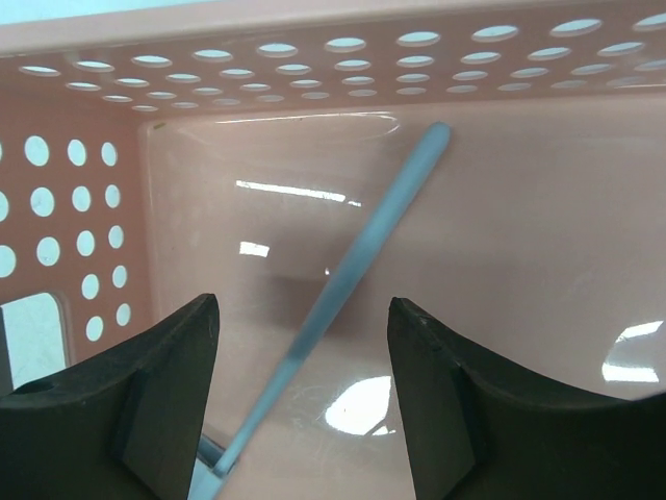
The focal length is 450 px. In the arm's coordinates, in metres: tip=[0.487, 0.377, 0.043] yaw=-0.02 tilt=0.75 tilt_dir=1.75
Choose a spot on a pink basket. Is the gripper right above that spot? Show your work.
Pink basket: pixel (175, 141)
Spot straight below the gripper: (314, 289)
Error right in the picture ~ -0.053 m
Error up in the picture ~ 0.056 m
Picture right, in the arm's axes = (cos(yaw), sin(yaw)) = (cos(-0.02), sin(-0.02)) = (1.000, -0.020)
Picture up, in the arm's axes = (-sin(yaw), cos(yaw)) = (0.020, 1.000)
Move = error right * picture right + error up * picture up = -0.053 * (1.000, -0.020) + 0.056 * (0.020, 1.000) = (-0.052, 0.057) m
Target = tip + move = (0.487, 0.377) + (-0.052, 0.057) = (0.435, 0.434) m
Length of the move = sqrt((-0.052)**2 + 0.057**2) = 0.077 m
Lined up (within 0.02 m)? 0.077 >= 0.02, so no
